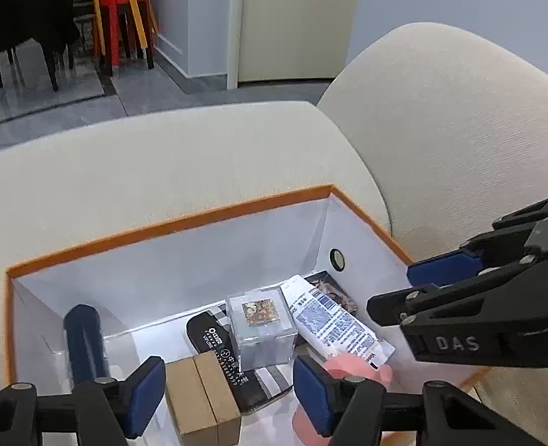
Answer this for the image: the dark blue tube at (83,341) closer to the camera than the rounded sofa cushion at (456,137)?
yes
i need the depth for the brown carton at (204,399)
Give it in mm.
approx. 229mm
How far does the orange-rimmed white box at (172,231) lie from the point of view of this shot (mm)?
approx. 287mm
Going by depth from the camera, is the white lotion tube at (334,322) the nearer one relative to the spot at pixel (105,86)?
yes
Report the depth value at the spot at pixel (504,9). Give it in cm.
approx. 45.9cm
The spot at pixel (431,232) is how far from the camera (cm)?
approx. 42.5cm
